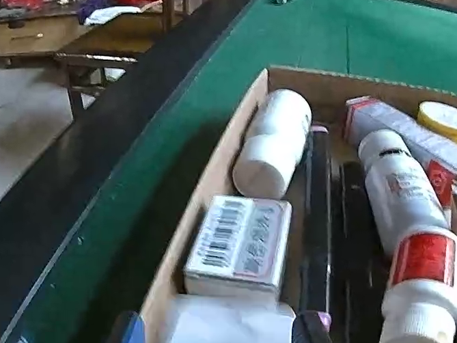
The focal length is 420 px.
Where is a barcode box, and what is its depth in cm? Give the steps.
Location: (237, 257)
Edges: (194, 243), (286, 252)
Apparent span = sqrt((286 - 194)^2 + (252 - 243)^2) = 92 px
Real span ≈ 3.5 cm
Distance = focal length * real span / apparent span = 420 * 3.5 / 92 = 16.0 cm
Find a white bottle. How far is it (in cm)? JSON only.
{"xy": [423, 300], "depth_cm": 13.6}
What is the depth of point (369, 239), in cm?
18.7
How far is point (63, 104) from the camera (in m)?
1.855
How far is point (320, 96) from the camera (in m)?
0.282
